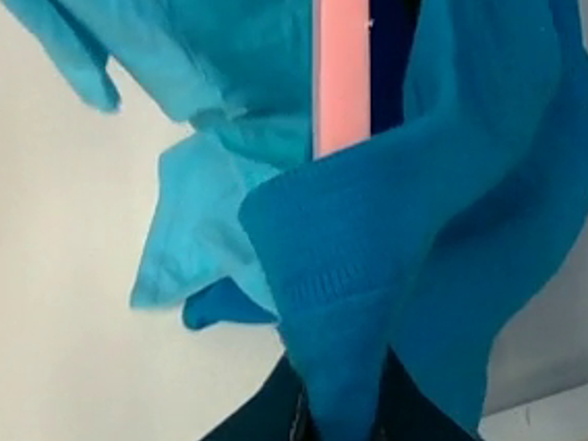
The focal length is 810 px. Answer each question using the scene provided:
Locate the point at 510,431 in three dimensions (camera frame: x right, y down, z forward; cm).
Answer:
(12.7, 12.4, 46.4)

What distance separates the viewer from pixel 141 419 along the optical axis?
572mm

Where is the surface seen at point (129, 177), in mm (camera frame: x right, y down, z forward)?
(-129, -34, 651)

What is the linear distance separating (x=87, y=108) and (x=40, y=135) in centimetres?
4.8

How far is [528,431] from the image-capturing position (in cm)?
46.1

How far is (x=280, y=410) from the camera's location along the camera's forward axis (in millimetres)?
104

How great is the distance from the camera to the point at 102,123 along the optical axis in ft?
2.230

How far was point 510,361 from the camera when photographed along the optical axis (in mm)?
498

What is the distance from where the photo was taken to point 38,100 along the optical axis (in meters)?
0.716

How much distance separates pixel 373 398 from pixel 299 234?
0.91 inches

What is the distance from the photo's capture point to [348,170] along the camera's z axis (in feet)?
0.346

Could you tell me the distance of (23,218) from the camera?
0.674m

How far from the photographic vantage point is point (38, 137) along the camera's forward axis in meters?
0.700

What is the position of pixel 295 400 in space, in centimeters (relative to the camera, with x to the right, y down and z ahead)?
(0.0, 2.4, 10.8)
